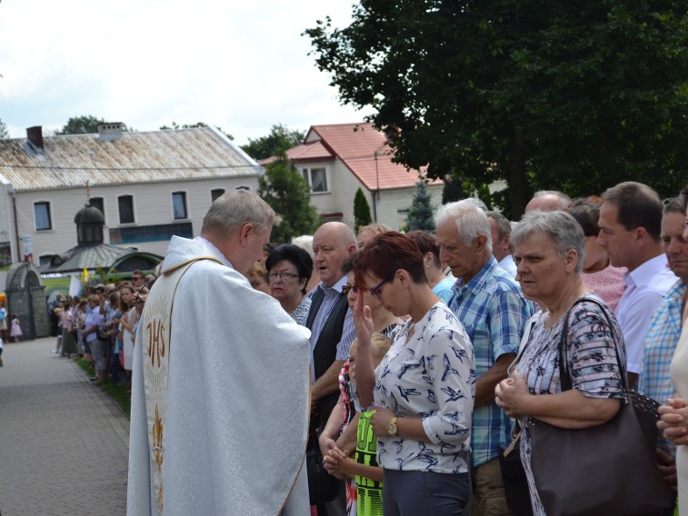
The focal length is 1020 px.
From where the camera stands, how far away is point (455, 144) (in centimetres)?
2662

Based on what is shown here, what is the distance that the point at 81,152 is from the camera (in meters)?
65.0

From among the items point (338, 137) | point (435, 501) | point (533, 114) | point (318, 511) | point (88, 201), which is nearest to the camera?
point (435, 501)

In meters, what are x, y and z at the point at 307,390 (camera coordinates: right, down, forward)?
(-0.17, 0.63, 4.87)

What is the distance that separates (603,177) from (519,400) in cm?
2324

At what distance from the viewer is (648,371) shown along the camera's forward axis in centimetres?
428

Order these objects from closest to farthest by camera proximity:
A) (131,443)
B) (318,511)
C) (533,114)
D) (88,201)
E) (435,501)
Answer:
(435,501) < (131,443) < (318,511) < (533,114) < (88,201)

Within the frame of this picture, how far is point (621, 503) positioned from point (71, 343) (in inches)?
1336

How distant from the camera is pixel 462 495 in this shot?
4.55m

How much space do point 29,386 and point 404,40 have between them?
12.9m

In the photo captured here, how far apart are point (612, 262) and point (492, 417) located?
0.99 metres

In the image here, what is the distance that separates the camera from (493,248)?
248 inches

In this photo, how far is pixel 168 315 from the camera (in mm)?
4886

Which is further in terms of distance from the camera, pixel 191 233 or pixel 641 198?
pixel 191 233

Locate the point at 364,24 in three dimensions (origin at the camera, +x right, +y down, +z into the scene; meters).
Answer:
(0.58, -6.46, 28.18)

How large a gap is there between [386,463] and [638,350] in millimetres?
1273

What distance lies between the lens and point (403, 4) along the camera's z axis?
27.0 meters

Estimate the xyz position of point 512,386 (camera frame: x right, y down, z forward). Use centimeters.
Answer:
(66, 50, 400)

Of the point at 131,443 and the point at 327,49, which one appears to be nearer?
the point at 131,443

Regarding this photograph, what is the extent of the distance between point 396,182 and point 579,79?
42.1 meters

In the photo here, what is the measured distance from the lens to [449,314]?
465cm

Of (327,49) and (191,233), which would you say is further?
(191,233)

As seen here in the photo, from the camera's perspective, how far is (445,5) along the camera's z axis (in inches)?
1059
